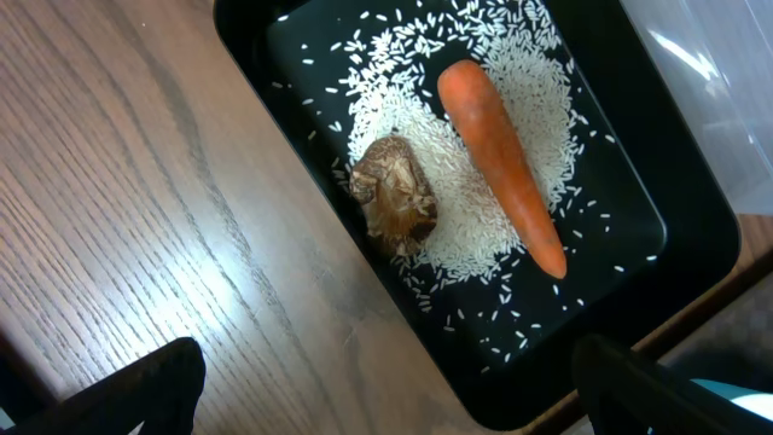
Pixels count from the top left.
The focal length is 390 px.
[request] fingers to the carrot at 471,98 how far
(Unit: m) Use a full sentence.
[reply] Measured at the fingertips, my distance to the carrot at 471,98 is 0.155 metres.
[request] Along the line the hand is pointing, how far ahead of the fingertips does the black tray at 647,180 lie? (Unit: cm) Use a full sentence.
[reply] In the pointing direction, the distance still to close between the jaws and the black tray at 647,180 is 16.6 centimetres.
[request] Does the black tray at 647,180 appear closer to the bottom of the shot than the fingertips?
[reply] No.
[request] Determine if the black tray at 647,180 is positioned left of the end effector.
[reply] No.
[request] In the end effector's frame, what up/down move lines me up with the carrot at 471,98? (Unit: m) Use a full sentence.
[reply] The up/down move of the end effector in its own frame that lines it up with the carrot at 471,98 is 0.038 metres up.
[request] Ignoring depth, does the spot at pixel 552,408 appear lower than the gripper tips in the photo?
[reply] Yes.
